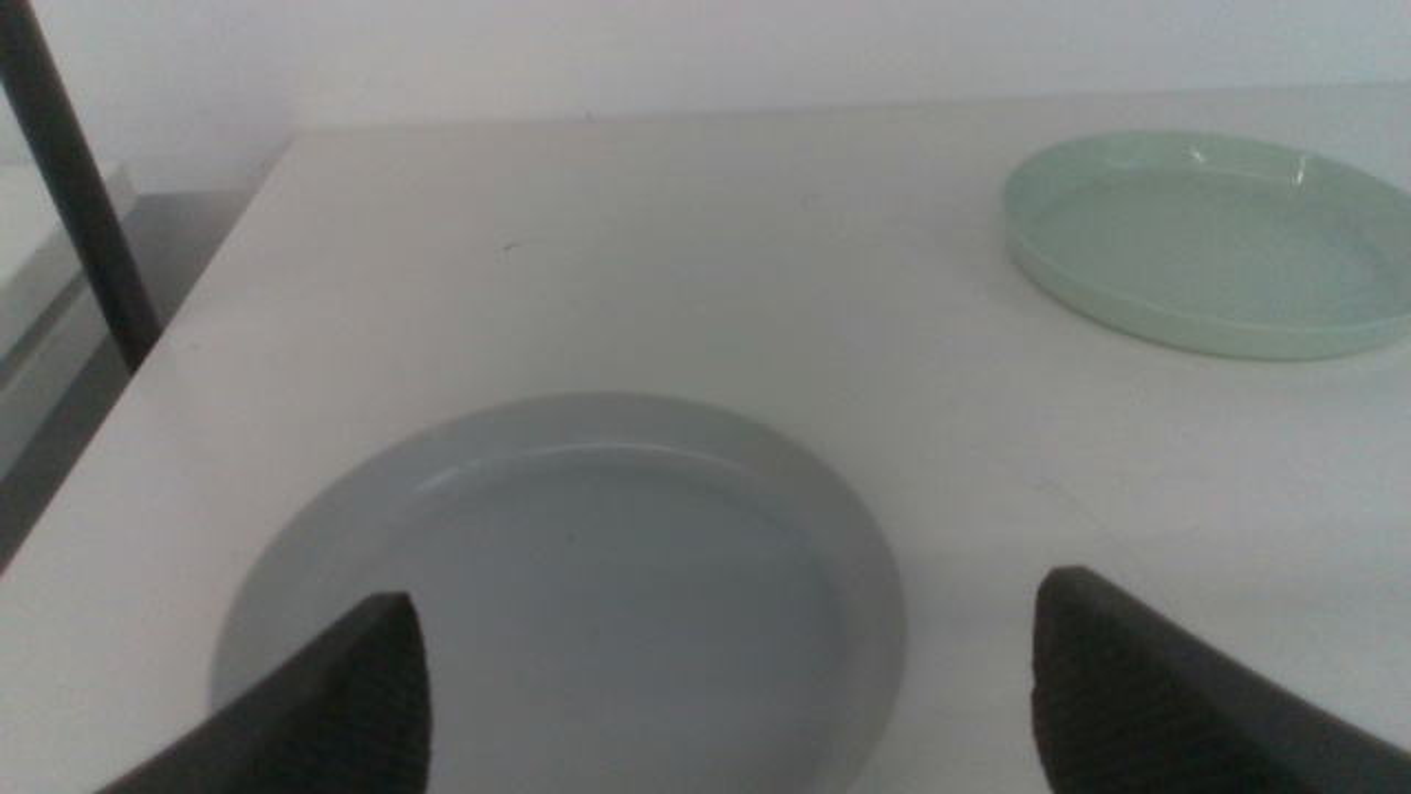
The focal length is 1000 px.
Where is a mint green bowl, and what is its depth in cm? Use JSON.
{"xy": [1213, 239], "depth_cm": 47.6}
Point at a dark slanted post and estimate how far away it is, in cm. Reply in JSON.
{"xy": [80, 188], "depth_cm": 39.6}
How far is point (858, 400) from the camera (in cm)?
37.4
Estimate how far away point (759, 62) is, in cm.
58.6
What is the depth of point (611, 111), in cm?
60.1
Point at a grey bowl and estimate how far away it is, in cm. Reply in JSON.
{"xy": [576, 585], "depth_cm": 30.2}
